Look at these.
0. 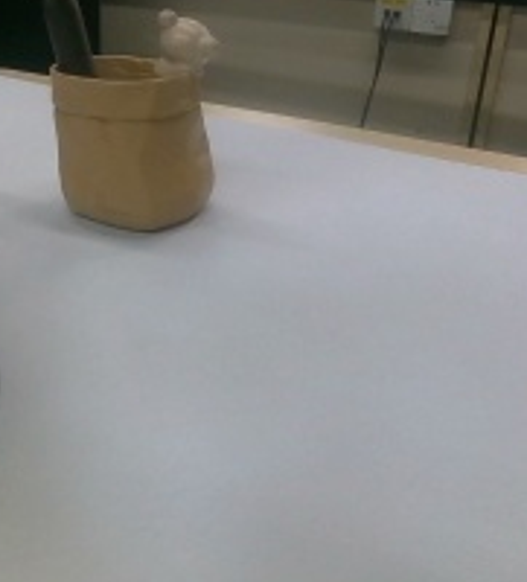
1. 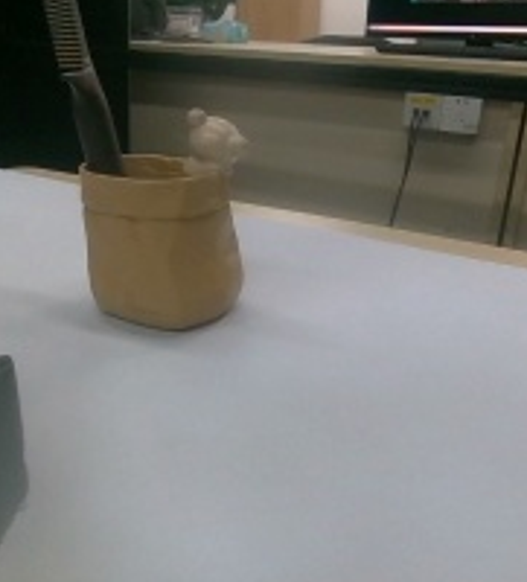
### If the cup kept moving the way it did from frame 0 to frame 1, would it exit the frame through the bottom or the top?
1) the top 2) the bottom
2)

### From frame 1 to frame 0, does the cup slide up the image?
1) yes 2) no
1)

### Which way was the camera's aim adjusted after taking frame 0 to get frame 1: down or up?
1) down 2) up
2)

